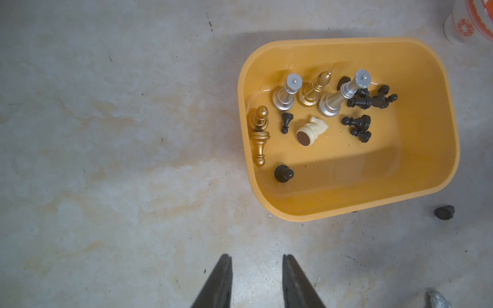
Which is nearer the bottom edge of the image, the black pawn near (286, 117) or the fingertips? the fingertips
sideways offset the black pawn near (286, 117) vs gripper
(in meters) right 0.045 m
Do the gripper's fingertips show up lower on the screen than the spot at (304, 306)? no
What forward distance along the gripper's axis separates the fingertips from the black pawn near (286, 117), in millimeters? 154 mm
